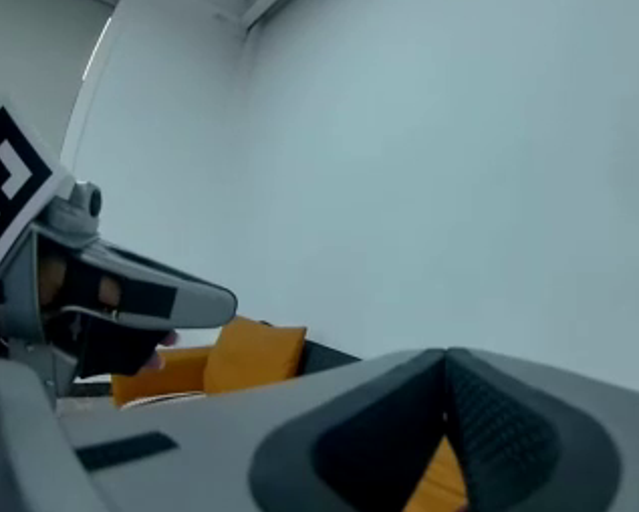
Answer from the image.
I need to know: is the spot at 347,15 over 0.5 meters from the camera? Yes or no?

yes

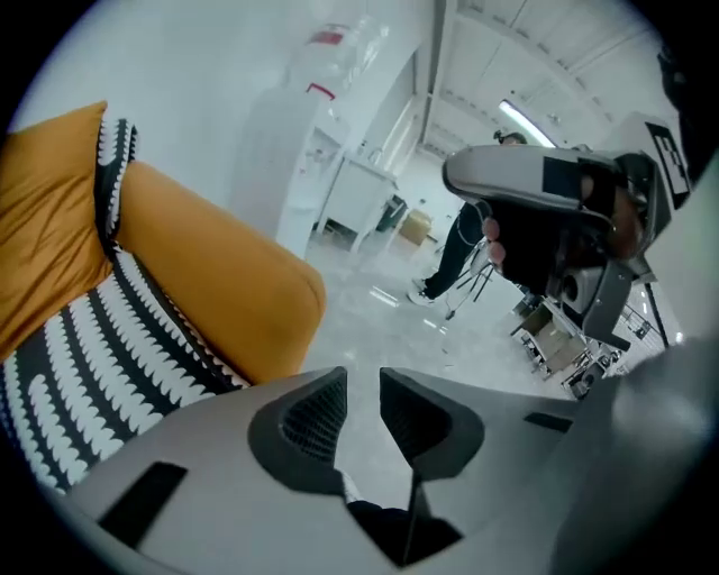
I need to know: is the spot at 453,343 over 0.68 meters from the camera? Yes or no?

yes

